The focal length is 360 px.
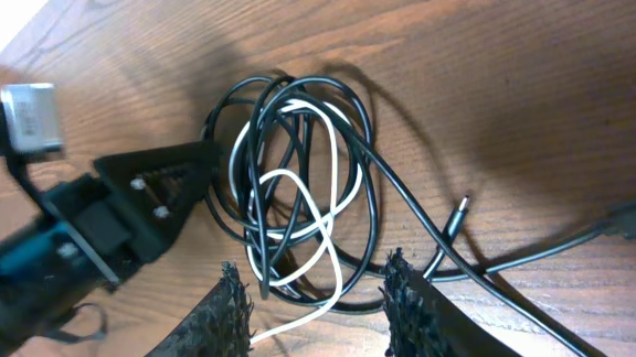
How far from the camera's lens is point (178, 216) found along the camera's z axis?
0.22 m

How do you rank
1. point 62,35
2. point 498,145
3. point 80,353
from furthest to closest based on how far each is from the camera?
point 62,35 > point 80,353 > point 498,145

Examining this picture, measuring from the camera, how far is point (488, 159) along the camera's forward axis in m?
0.19

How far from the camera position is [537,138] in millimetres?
175

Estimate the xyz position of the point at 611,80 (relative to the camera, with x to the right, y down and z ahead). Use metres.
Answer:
(0.130, -0.044, 0.162)

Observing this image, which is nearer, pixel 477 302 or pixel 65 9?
pixel 477 302

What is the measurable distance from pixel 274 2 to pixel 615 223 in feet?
0.86

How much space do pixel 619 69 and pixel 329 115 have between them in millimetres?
137

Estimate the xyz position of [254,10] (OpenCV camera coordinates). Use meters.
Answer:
(-0.054, -0.143, 0.297)

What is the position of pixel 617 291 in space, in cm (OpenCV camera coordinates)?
(12.5, 4.7, 15.4)

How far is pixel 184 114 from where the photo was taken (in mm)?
334

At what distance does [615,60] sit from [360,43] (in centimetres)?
13.3

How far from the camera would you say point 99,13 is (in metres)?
0.47

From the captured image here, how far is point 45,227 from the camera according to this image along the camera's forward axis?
195 millimetres

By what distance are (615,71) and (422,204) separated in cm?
10.5

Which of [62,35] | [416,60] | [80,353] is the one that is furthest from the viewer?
[62,35]

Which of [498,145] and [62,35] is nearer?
[498,145]

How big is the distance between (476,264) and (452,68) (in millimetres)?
107

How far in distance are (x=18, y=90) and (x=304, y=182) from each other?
0.582 ft

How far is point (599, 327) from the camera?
0.16 meters

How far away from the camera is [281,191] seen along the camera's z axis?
259 mm

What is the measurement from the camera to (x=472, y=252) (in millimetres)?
186
